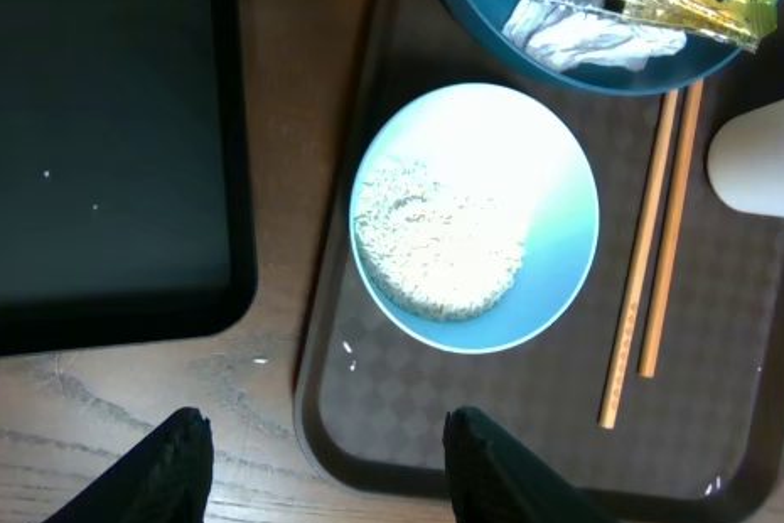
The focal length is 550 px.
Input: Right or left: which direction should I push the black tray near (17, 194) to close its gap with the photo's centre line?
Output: right
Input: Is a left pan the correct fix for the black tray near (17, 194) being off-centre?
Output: yes
